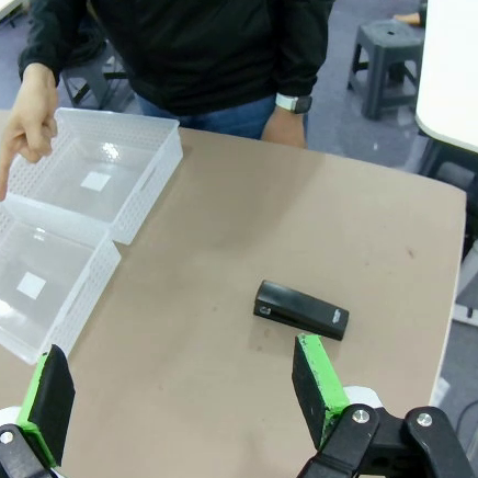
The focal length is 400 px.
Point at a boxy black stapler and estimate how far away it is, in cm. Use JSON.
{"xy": [300, 310], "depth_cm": 45.3}
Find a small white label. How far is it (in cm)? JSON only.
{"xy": [32, 283], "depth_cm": 60.2}
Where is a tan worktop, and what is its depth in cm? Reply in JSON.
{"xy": [197, 259], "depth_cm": 56.5}
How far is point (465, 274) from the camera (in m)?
1.041
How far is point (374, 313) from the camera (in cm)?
47.9
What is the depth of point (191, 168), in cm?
65.3
